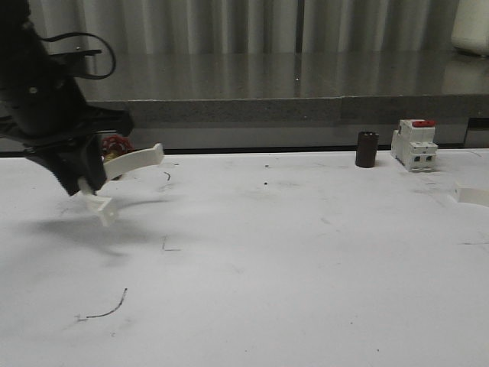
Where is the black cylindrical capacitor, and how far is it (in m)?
(368, 144), 0.573 m
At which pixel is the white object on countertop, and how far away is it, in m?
(471, 32), 1.013 m
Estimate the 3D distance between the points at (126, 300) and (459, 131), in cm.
61.2
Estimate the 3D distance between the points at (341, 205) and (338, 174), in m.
0.10
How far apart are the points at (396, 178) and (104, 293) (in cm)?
43.1
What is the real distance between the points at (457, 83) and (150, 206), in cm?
98.4
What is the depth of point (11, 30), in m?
0.31
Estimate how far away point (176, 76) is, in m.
1.32
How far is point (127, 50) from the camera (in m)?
1.28
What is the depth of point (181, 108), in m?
0.62
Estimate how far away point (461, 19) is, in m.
1.05
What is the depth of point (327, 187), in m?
0.53
